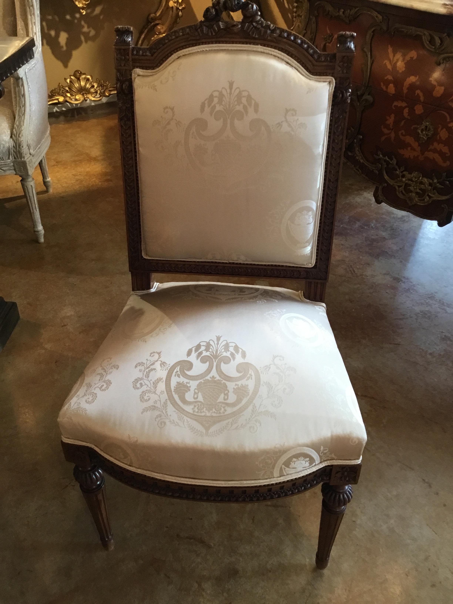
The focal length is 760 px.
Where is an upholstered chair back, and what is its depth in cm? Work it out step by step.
Location: (231, 147)
Edges: (231, 273), (233, 2)
Apparent size = sqrt((233 - 231)^2 + (273 - 2)^2) = 271 px
True size: about 49.9 cm
Depth = focal length * true size / apparent size = 760 * 49.9 / 271 = 139.9 cm
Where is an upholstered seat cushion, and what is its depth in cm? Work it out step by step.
Location: (218, 388)
Edges: (75, 386), (353, 393)
Apparent size = sqrt((353 - 75)^2 + (393 - 386)^2) = 278 px
True size: about 48.0 cm
Depth = focal length * true size / apparent size = 760 * 48.0 / 278 = 131.2 cm
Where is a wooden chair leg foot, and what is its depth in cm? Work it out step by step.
Location: (331, 519)
Edges: (320, 568), (338, 486)
Apparent size = sqrt((338 - 320)^2 + (568 - 486)^2) = 84 px
True size: about 15.3 cm
Depth = focal length * true size / apparent size = 760 * 15.3 / 84 = 138.4 cm
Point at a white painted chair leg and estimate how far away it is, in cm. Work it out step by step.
Location: (32, 205)
Edges: (26, 174), (41, 243)
Apparent size = sqrt((41 - 26)^2 + (243 - 174)^2) = 71 px
True size: about 22.0 cm
Depth = focal length * true size / apparent size = 760 * 22.0 / 71 = 235.5 cm
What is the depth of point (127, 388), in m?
1.319
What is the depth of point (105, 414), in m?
1.296
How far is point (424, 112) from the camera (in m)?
1.887
